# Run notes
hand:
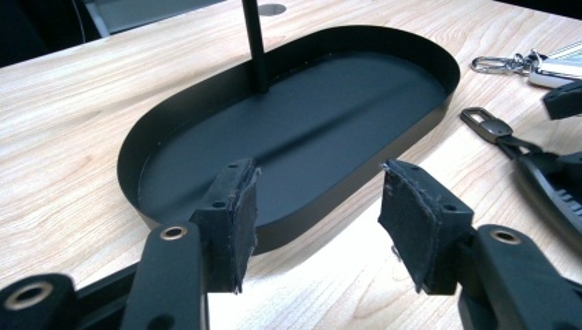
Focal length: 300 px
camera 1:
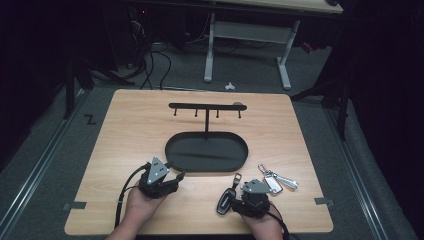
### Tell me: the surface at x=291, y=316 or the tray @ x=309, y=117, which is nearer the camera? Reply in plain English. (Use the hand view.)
It's the surface at x=291, y=316.

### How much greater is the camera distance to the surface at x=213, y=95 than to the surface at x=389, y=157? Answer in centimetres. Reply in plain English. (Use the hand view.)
Just about 5.2 cm.

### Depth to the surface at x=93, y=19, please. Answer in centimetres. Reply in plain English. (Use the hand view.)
119.1 cm.

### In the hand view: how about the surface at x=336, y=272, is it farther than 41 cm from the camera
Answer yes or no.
no

